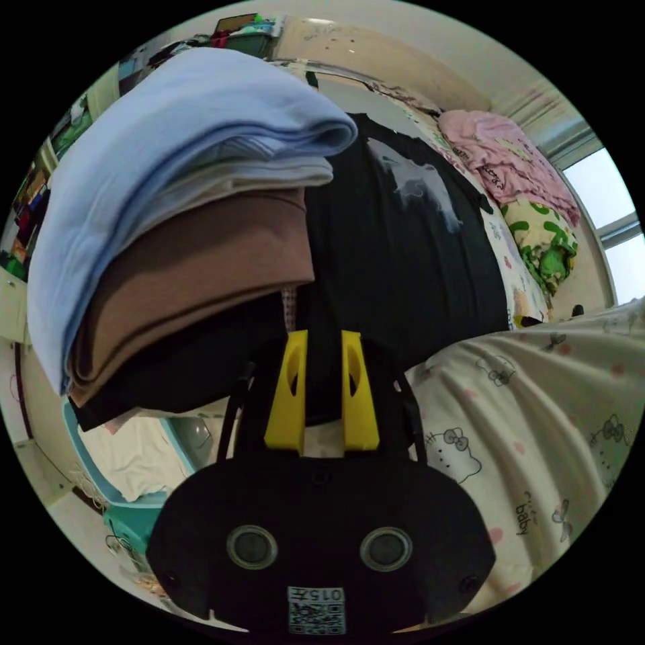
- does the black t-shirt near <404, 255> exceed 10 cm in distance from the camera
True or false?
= True
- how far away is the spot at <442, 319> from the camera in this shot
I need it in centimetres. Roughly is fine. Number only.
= 32
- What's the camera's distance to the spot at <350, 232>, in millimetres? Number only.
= 295
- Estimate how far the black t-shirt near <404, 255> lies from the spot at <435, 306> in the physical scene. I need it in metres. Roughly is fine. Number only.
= 0.11
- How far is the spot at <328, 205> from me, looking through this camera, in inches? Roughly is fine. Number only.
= 12
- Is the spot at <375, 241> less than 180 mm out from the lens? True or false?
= False
